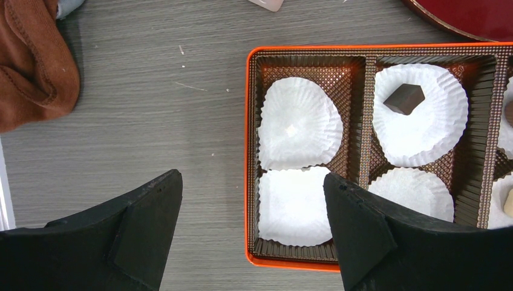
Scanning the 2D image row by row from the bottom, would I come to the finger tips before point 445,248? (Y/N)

N.

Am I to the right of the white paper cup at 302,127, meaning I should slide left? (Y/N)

N.

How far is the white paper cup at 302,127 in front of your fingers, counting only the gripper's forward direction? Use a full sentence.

The approach depth from the fingertips to the white paper cup at 302,127 is about 10.9 cm.

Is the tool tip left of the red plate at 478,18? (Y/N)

Y.

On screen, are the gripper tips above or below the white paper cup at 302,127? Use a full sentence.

In the picture, the gripper tips are below the white paper cup at 302,127.

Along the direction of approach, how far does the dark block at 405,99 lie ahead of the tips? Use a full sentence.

In the gripper's forward direction, the gap from the tips to the dark block at 405,99 measures 10.4 cm.

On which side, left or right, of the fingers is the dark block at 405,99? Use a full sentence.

In the photo, the dark block at 405,99 is found to the right of the gripper.

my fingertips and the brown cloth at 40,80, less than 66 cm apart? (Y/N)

Y.

